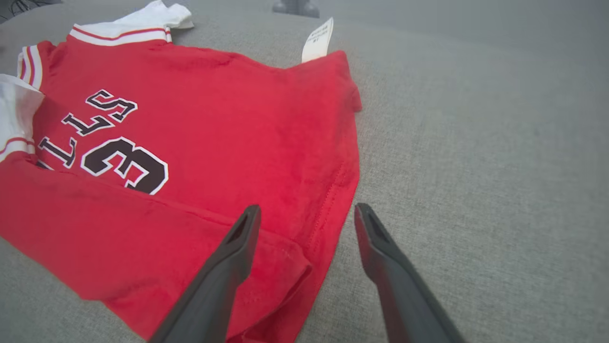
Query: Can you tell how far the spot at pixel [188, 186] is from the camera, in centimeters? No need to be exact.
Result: The spot at pixel [188, 186] sits about 17 cm away.
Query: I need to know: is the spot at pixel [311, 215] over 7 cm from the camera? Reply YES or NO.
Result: YES
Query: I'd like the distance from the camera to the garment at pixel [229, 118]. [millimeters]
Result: Its depth is about 196 mm.
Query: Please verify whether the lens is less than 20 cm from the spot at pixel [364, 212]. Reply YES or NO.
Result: YES
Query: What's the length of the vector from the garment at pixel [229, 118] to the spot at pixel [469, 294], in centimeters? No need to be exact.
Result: It comes to 21 cm.
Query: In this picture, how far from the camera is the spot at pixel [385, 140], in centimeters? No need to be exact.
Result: The spot at pixel [385, 140] sits about 18 cm away.
